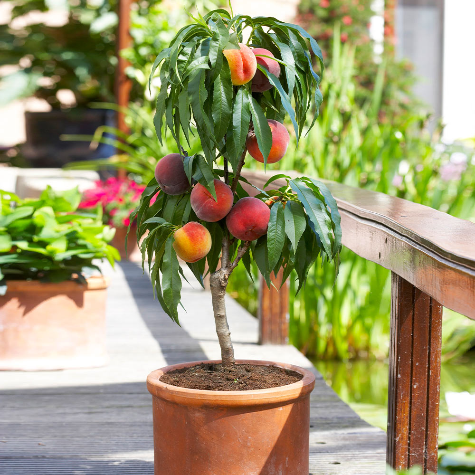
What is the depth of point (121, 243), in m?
8.74
